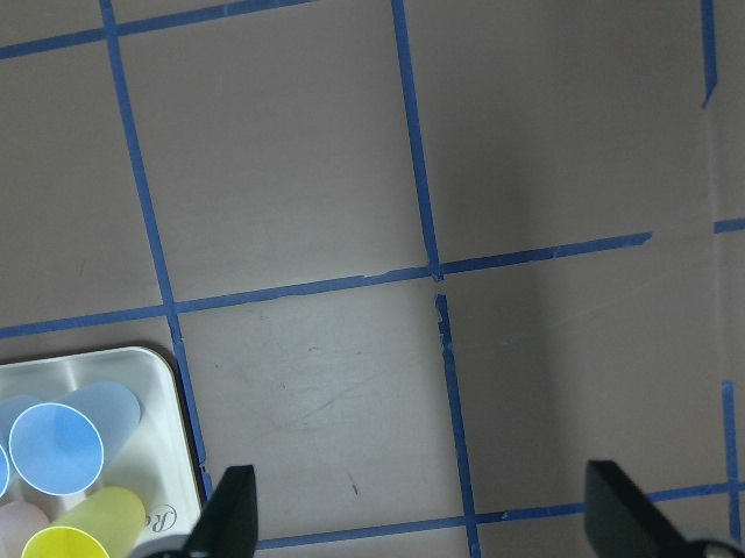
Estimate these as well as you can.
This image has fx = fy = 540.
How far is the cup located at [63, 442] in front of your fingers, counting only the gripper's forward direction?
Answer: 11.7 inches
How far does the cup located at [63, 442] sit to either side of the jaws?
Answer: 11.3 inches left
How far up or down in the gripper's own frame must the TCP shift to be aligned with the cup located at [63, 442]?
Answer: 4.7 inches down
